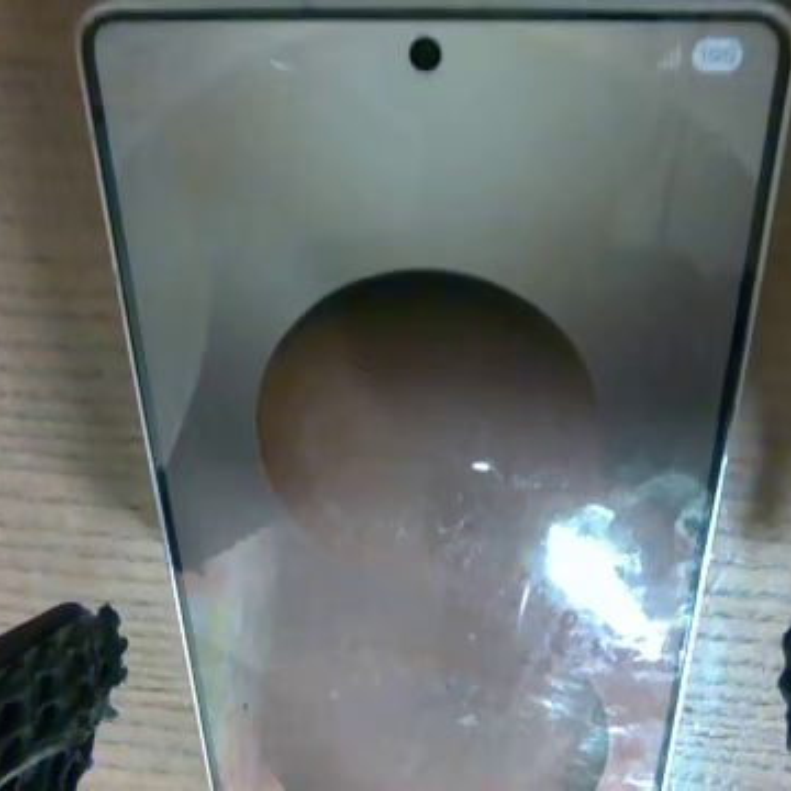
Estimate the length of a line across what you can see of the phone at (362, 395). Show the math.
Real span ≈ 8.2 cm
Edge pixels: (139, 395), (737, 395)
Apparent span = 737 - 139 = 598 px
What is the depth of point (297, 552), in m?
0.106
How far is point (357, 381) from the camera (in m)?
0.096
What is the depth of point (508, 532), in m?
0.104
